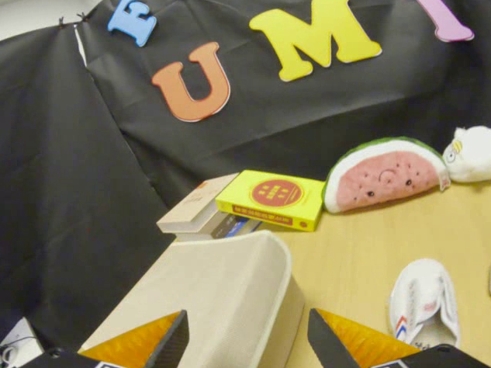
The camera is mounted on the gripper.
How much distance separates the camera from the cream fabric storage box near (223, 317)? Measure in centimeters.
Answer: ~22.5 cm
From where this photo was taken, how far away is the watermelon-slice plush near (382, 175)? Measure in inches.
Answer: ~19.3 in
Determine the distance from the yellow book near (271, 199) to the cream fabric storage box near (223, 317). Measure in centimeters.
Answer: ~42.5 cm
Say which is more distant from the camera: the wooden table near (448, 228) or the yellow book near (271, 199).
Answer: the yellow book
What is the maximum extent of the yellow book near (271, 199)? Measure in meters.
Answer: ~0.267 m
